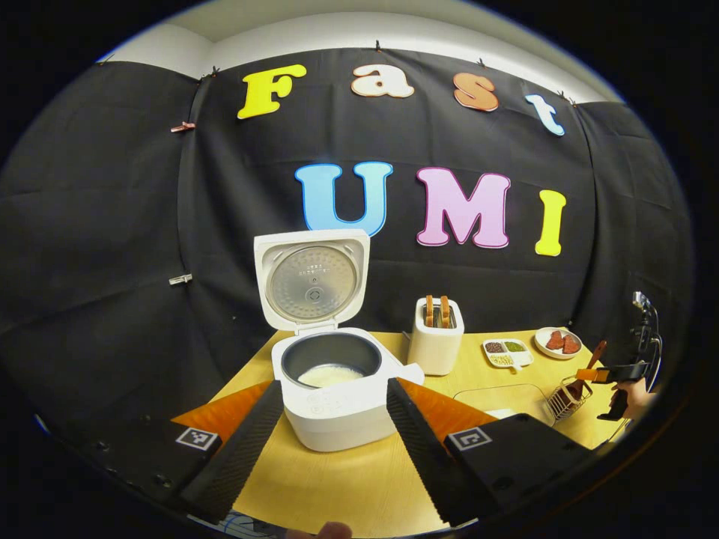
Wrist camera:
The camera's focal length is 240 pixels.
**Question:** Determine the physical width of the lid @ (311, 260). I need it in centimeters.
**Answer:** I'd say 23.6 cm.

